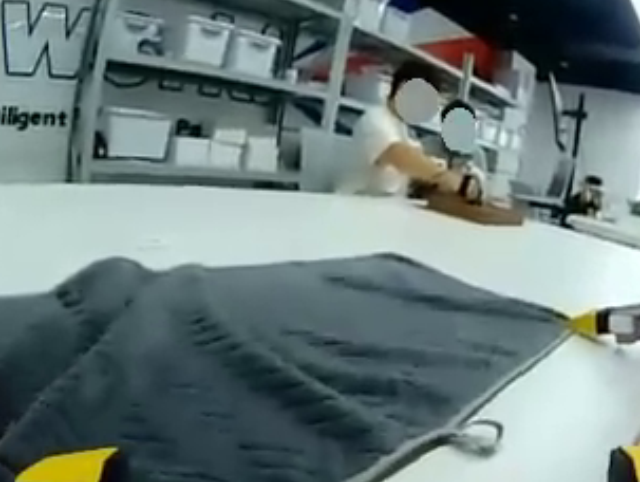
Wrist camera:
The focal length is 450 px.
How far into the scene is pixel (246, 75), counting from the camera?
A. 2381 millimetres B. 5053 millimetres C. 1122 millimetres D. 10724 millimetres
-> A.
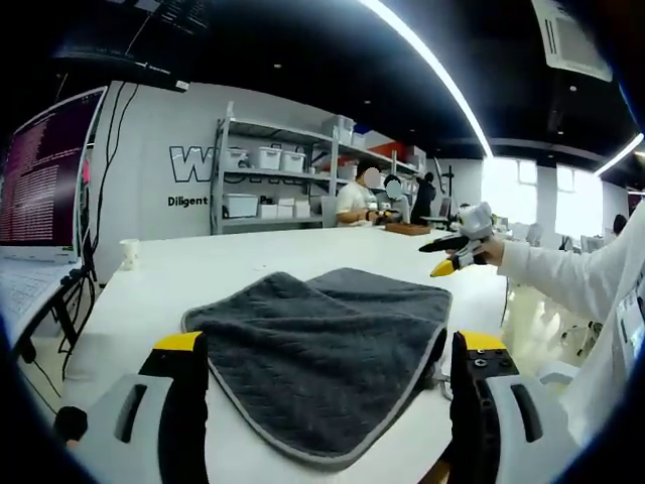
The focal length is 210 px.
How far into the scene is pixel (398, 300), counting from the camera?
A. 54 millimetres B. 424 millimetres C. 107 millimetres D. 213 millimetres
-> B.
